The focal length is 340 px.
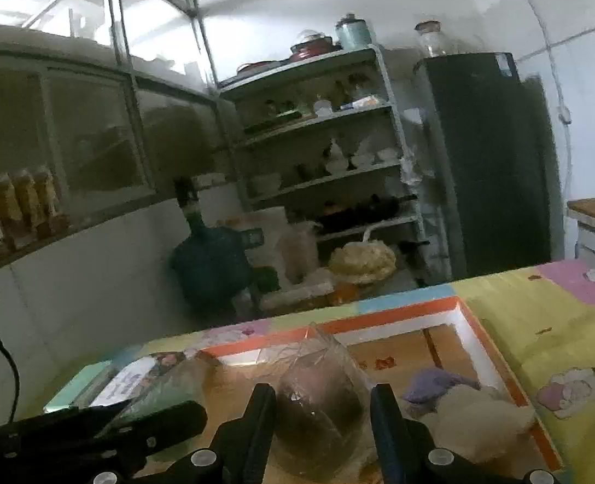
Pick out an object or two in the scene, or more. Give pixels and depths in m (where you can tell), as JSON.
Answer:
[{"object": "purple toy", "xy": [434, 386], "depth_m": 0.194}, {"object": "clear plastic bag", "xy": [319, 419]}]

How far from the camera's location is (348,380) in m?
0.118

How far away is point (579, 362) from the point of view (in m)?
0.191

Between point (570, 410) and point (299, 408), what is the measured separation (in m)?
0.200

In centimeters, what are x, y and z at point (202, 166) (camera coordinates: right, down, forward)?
(-53.6, -43.6, 182.7)

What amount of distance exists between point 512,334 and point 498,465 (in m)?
0.156

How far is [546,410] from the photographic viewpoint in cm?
16.5

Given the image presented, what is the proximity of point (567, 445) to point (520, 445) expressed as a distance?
1.39 inches

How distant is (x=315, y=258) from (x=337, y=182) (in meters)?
0.750

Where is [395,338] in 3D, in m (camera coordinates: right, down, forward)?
(0.099, 0.096, 0.323)

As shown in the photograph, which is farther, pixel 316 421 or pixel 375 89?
pixel 375 89

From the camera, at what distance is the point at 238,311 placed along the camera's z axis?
42.36 inches

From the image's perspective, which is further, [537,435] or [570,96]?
[570,96]

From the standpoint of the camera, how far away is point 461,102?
1.533 metres

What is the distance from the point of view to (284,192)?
2021 mm

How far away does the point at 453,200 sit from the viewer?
174.2 cm

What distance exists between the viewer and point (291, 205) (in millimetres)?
2211

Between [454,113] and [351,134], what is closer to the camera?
[454,113]
